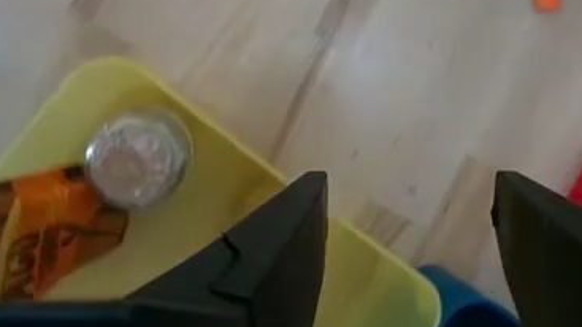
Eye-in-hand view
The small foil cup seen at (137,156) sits 13.4 centimetres from the gripper's fingertips.
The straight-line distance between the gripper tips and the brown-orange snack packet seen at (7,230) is 14.3 centimetres.
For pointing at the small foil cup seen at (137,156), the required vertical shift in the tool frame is down.
